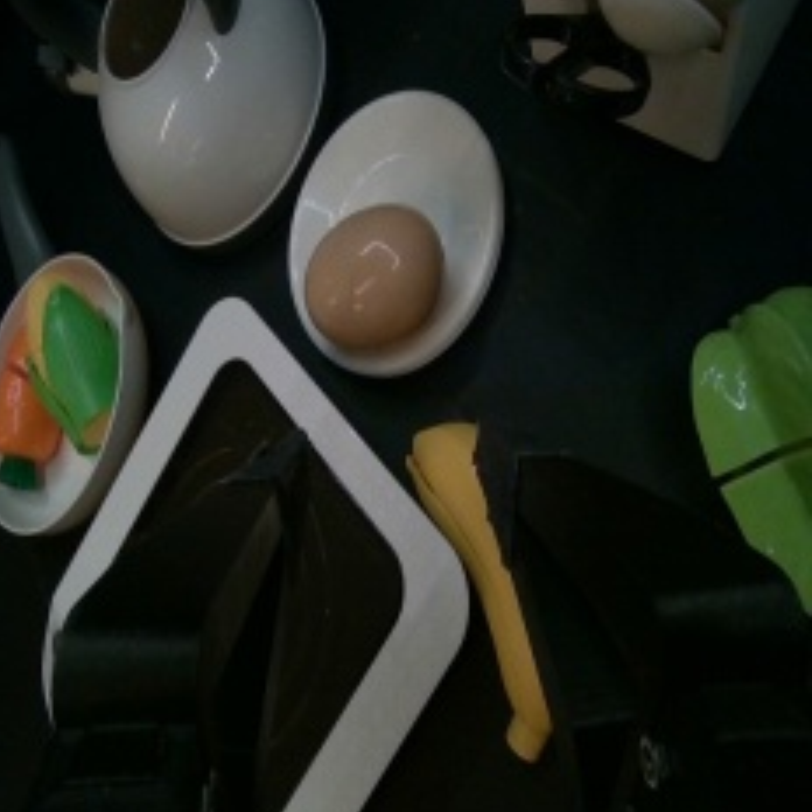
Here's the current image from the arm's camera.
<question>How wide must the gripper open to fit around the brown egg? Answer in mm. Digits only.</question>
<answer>53</answer>
